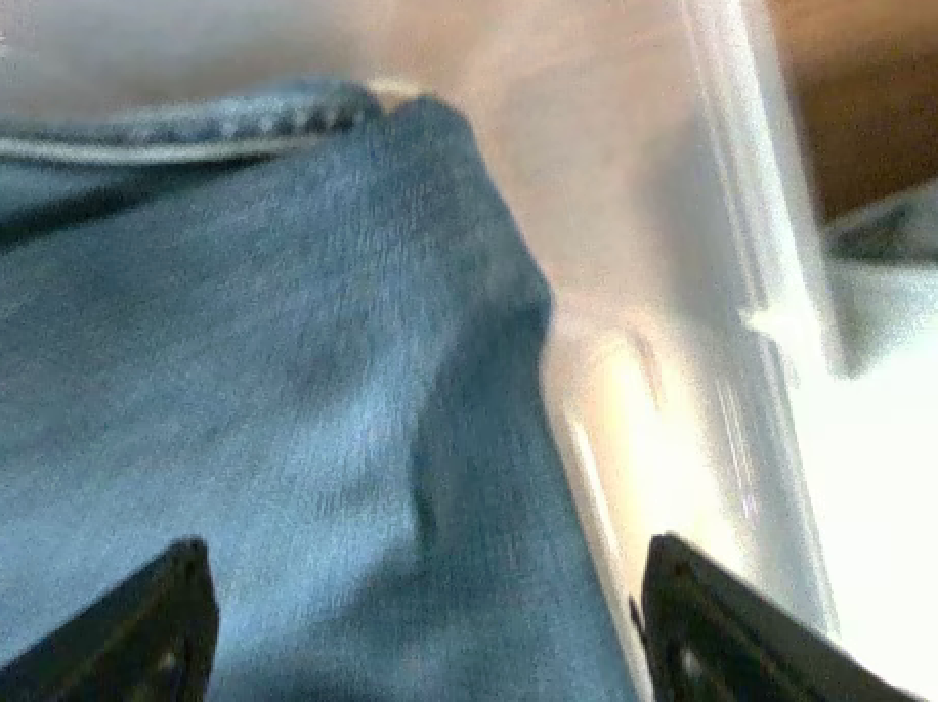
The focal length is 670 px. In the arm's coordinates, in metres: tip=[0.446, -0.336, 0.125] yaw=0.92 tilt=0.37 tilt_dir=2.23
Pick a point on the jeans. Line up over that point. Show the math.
Jeans: at (160, 324)
Where the gripper would land: (406, 469)
Offset right in the picture ≈ -0.050 m
Offset up in the picture ≈ 0.031 m
Picture right, in the arm's axes = (cos(yaw), sin(yaw)) = (cos(0.92), sin(0.92)) = (0.606, 0.796)
Picture up, in the arm's axes = (-sin(yaw), cos(yaw)) = (-0.796, 0.606)
Move = offset right * picture right + offset up * picture up = -0.050 * (0.606, 0.796) + 0.031 * (-0.796, 0.606) = (-0.055, -0.021) m
Target = tip + move = (0.446, -0.336) + (-0.055, -0.021) = (0.391, -0.357) m
Length of the move = sqrt((-0.055)^2 + (-0.021)^2) = 0.059 m
Lined up to begin with (within 0.02 m)? 0.059 >= 0.02, so no
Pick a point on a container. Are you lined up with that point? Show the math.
Container: at (603, 64)
Where the gripper would land: (406, 469)
Offset right in the picture ≈ 0.067 m
Offset up in the picture ≈ 0.110 m
Picture right, in the arm's axes = (cos(yaw), sin(yaw)) = (cos(0.92), sin(0.92)) = (0.606, 0.796)
Picture up, in the arm's axes = (-sin(yaw), cos(yaw)) = (-0.796, 0.606)
Move = offset right * picture right + offset up * picture up = 0.067 * (0.606, 0.796) + 0.110 * (-0.796, 0.606) = (-0.047, 0.120) m
Target = tip + move = (0.446, -0.336) + (-0.047, 0.120) = (0.399, -0.216) m
Length of the move = sqrt((-0.047)^2 + 0.120^2) = 0.129 m
Lined up (within 0.02 m)? 0.129 >= 0.02, so no
